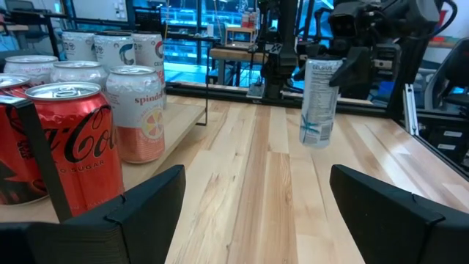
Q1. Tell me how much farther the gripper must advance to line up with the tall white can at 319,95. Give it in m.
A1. 0.283

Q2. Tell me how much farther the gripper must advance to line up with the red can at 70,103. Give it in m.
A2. 0.093

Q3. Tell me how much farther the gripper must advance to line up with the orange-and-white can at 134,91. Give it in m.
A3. 0.183

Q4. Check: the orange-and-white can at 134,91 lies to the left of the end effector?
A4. yep

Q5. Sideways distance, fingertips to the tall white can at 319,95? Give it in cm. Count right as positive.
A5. 12.3

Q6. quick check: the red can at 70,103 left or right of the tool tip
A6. left

